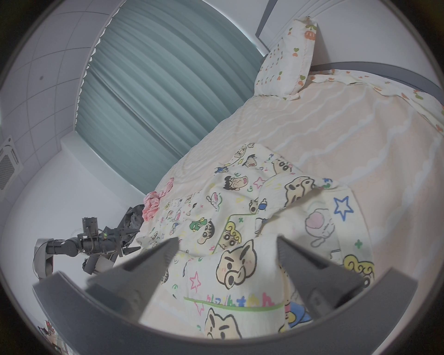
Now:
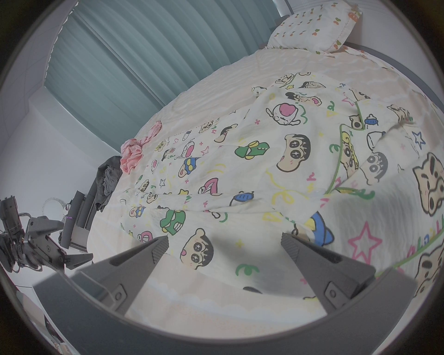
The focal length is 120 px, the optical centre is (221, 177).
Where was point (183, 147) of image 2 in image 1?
[176, 212]
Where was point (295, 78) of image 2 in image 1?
[246, 150]
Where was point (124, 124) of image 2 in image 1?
[149, 171]
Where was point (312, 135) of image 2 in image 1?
[218, 221]
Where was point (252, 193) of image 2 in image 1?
[188, 252]
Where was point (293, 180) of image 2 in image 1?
[202, 250]
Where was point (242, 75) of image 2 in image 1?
[225, 138]
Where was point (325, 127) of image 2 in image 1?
[228, 215]
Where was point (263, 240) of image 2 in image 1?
[186, 277]
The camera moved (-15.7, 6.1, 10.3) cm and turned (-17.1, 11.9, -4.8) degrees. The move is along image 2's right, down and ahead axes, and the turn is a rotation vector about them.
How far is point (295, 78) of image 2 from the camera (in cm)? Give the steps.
Same point in image 1: (246, 150)
Lens distortion: too large to triangulate
Depth ≈ 19.8 cm
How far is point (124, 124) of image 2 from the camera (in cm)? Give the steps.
Same point in image 1: (149, 171)
Lens distortion: too large to triangulate
Depth ≈ 151.7 cm
